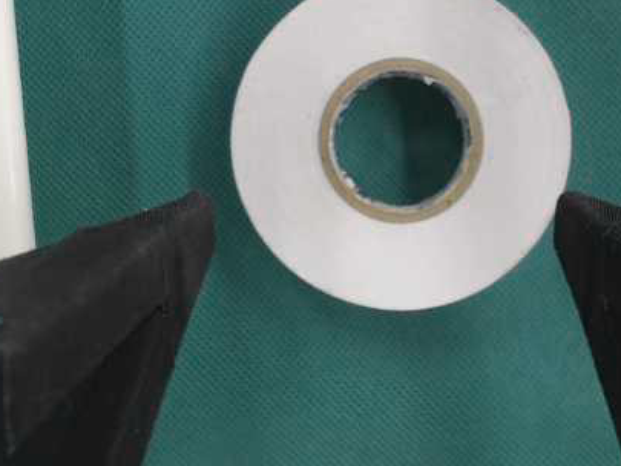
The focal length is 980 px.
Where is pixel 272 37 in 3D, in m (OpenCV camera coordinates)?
(-0.008, -0.043, 0.213)

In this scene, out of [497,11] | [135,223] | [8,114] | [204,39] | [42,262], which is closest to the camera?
[42,262]

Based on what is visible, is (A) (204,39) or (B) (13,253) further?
(A) (204,39)

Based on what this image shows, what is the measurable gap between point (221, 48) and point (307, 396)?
86mm

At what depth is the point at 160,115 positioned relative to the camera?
23.4cm

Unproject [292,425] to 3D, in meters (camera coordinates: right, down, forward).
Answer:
(-0.004, 0.046, 0.239)

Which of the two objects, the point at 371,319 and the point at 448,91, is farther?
the point at 371,319

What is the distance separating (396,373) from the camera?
0.238 m

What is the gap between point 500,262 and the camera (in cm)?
21.6

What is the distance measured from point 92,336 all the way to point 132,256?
0.049 feet

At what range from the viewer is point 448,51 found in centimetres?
21.3

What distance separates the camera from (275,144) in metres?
0.216

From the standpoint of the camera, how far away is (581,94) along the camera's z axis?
0.231 metres

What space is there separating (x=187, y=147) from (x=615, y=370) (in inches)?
5.04

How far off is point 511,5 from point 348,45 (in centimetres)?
4.5

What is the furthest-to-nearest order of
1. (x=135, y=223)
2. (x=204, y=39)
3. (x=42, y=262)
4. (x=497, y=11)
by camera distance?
(x=204, y=39)
(x=497, y=11)
(x=135, y=223)
(x=42, y=262)

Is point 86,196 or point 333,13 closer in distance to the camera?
point 333,13

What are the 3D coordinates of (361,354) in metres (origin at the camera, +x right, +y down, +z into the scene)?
(0.012, 0.029, 0.237)

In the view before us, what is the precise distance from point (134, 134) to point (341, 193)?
2.14 inches

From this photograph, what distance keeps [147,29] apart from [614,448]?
0.496 ft

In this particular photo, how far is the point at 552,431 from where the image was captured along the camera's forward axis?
0.779 feet

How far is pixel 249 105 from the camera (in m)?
0.215

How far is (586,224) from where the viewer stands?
145 mm
